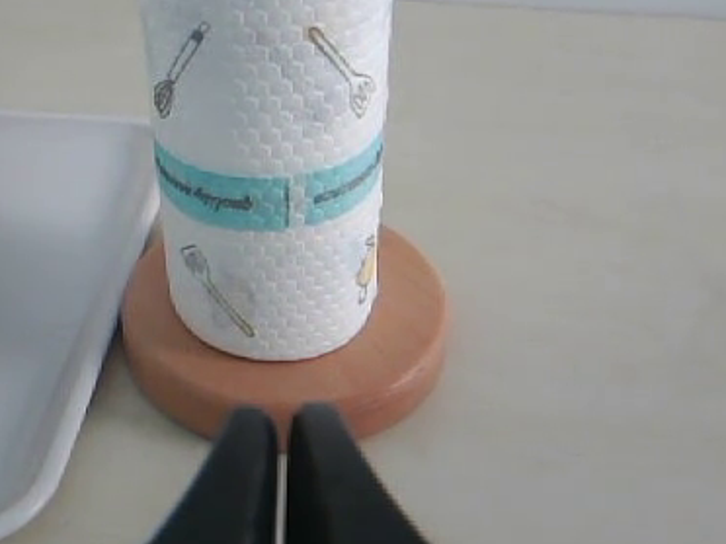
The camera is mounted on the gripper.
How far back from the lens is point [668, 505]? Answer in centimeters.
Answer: Approximately 33.4 centimeters
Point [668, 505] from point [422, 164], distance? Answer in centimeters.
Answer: Approximately 22.5 centimeters
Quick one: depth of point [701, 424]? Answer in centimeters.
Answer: Approximately 36.4 centimeters
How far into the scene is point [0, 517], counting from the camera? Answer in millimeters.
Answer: Approximately 305 millimeters
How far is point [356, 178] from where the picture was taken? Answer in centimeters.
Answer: Approximately 30.5 centimeters
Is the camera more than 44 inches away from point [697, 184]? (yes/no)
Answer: No
